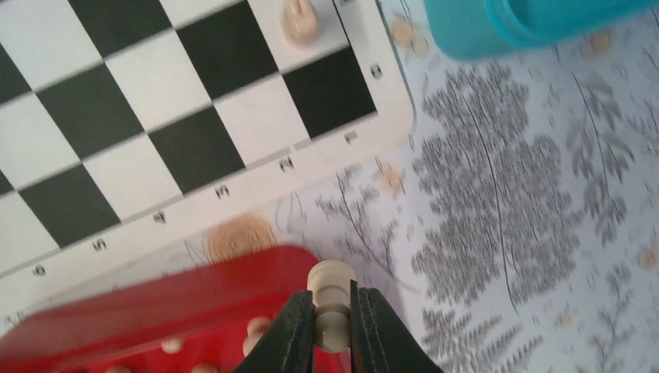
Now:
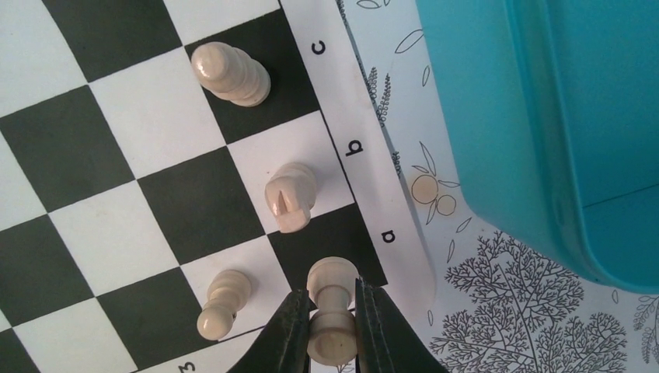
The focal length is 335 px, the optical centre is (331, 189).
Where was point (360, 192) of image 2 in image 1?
[353, 34]
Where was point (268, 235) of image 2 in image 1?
[282, 74]
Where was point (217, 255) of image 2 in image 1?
[242, 92]
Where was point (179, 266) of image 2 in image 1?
[212, 103]
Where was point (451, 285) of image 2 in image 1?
[427, 115]
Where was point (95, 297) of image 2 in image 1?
[145, 132]
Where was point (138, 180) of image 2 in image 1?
[176, 29]
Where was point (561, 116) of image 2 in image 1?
out of view
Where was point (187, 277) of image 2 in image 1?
[219, 113]
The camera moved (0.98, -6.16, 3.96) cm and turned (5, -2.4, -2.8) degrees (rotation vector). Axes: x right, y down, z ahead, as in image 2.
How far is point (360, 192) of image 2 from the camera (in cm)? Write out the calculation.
In image 1: (353, 34)
Lens distortion: small
Corrected for the turn = (353, 34) rotated by (-5, 2.4, 2.8) degrees = (373, 69)
Parallax in y = 69 - 192 = -123 px
Pixels from centre = 69 - 189 = -120 px
Depth = (focal length * move down - pixels from centre * move ahead) / parallax = (335 * (-6.16) - (-120) * 3.96) / (-123) = (-2063.6 - (-475.2)) / (-123) = -1588.4 / (-123) = 12.9 cm
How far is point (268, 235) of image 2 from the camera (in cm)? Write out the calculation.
In image 1: (282, 74)
Lens distortion: small
Corrected for the turn = (282, 74) rotated by (-5, 2.4, 2.8) degrees = (302, 104)
Parallax in y = 104 - 235 = -131 px
Pixels from centre = 104 - 189 = -85 px
Depth = (focal length * move down - pixels from centre * move ahead) / parallax = (335 * (-6.16) - (-85) * 3.96) / (-131) = (-2063.6 - (-336.6)) / (-131) = -1727 / (-131) = 13.2 cm
